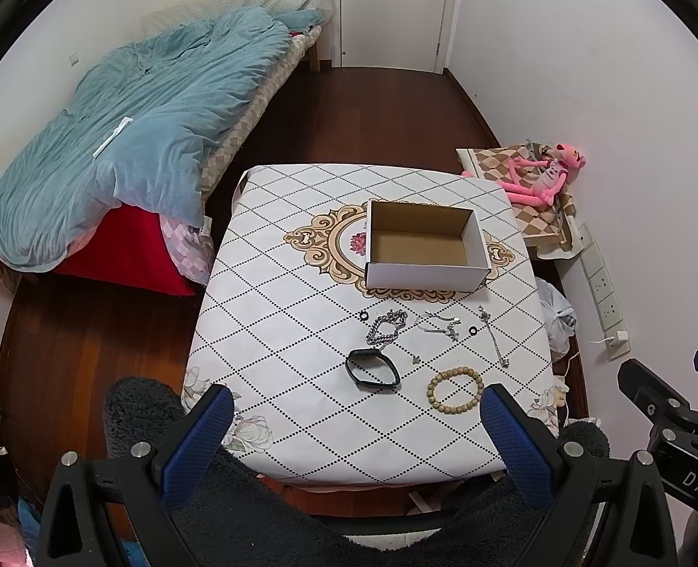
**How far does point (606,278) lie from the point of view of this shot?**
0.640 m

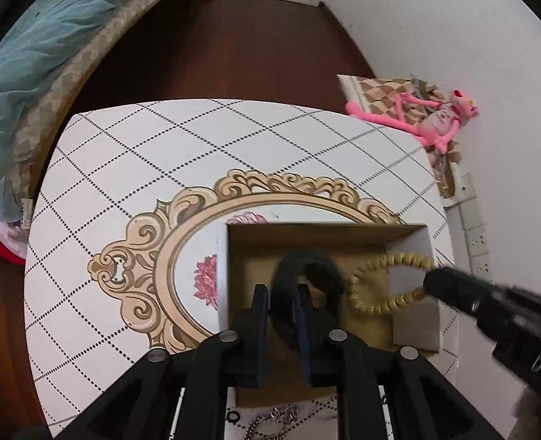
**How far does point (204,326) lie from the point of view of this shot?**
0.185 m

